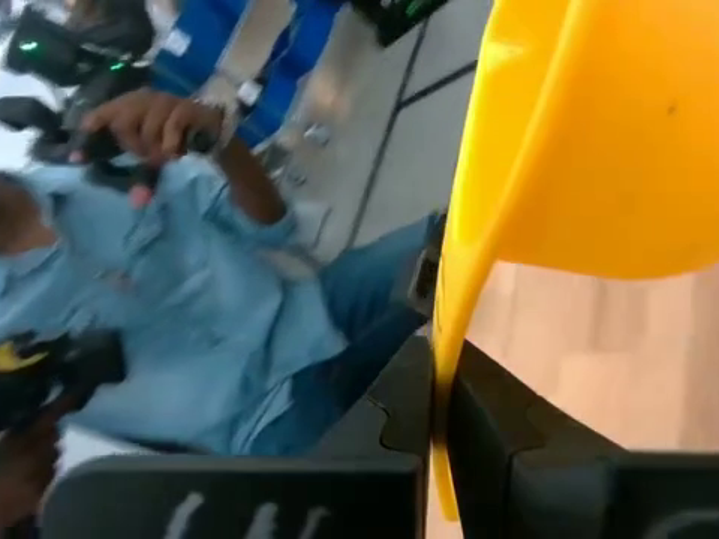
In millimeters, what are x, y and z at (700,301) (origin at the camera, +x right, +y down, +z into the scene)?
(170, 16, 232)

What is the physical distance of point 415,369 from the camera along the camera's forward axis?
0.085m

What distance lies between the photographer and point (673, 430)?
0.220 m

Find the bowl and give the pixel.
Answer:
(649, 136)

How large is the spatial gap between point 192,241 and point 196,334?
5.73 inches

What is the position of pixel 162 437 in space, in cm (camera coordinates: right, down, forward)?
(-29.2, 25.0, 72.6)

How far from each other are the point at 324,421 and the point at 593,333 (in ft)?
1.838

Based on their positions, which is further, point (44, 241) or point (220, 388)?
point (220, 388)

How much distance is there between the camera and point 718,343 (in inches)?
8.60

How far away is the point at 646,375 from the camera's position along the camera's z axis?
0.786ft

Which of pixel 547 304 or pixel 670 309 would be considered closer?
pixel 670 309

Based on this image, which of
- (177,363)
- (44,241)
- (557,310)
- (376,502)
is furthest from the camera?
(177,363)

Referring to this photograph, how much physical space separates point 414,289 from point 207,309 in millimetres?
499

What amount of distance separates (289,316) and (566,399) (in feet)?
1.970

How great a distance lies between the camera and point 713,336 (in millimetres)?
221

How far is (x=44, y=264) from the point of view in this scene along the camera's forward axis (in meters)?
0.677

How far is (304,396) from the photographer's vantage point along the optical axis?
2.529 feet

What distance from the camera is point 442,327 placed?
85 millimetres
